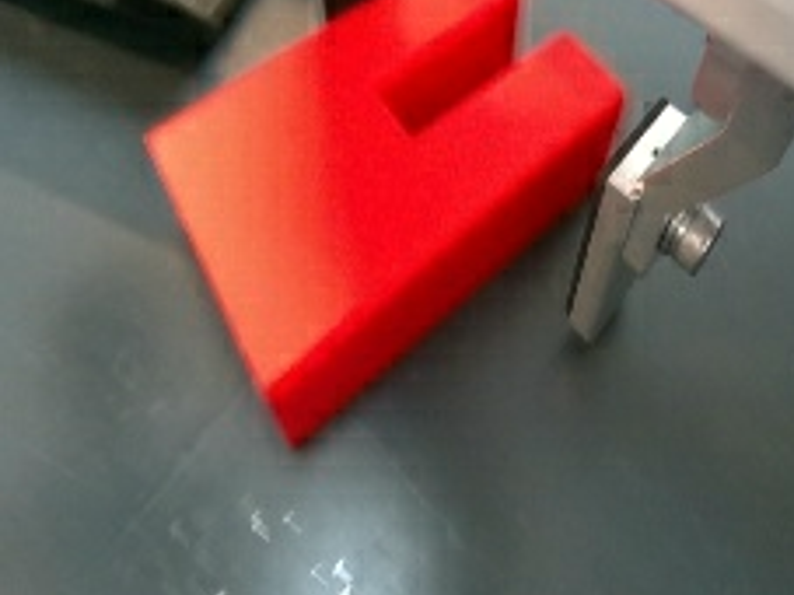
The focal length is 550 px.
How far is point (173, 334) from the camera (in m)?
0.134
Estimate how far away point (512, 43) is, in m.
0.176
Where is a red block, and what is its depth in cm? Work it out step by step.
Location: (341, 197)
Opposite edges: (215, 292), (594, 60)
Span in pixels = sqrt((594 - 215)^2 + (292 - 60)^2) = 444 px
Real span: about 11.3 cm
Depth = focal length * real span / span in pixels = 550 * 11.3 / 444 = 14.0 cm
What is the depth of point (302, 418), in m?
0.115
